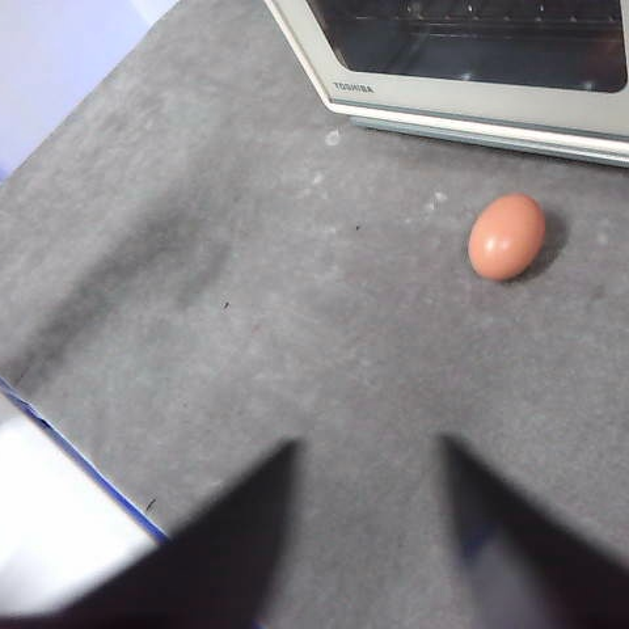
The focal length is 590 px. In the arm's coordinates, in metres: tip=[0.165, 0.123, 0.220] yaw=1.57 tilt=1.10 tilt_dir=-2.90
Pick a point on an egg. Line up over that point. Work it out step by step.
Egg: pixel (506, 237)
Going straight down, the gripper lands: below the image
Gap right in the image ≈ 0.019 m
Gap up in the image ≈ 0.201 m
Image right, in the arm's axes = (cos(yaw), sin(yaw)) = (cos(1.57), sin(1.57)) = (0.001, 1.000)
Image up, in the arm's axes = (-sin(yaw), cos(yaw)) = (-1.000, 0.001)
Move = gap right * image right + gap up * image up = 0.019 * (0.001, 1.000) + 0.201 * (-1.000, 0.001) = (-0.201, 0.019) m
Goal = tip + move = (0.165, 0.123) + (-0.201, 0.019) = (-0.036, 0.142) m
Distance to move = sqrt((-0.201)^2 + 0.019^2) = 0.202 m
Already lined up (within 0.02 m)? 0.202 >= 0.02, so no
